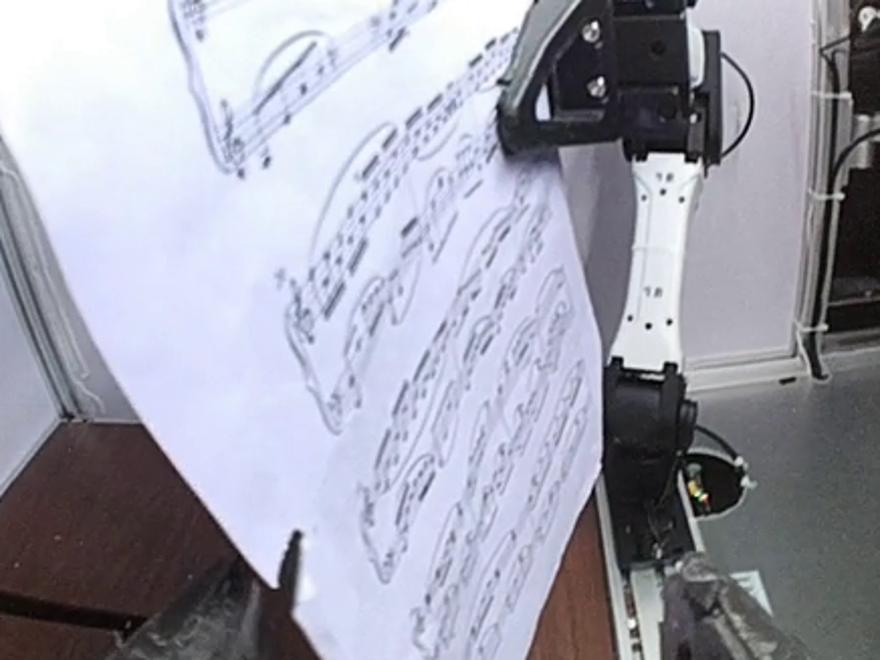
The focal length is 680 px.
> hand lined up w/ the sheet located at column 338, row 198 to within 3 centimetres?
No
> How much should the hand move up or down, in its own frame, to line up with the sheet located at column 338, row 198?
Up by 0.047 metres
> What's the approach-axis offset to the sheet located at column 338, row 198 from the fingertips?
About 0.042 metres
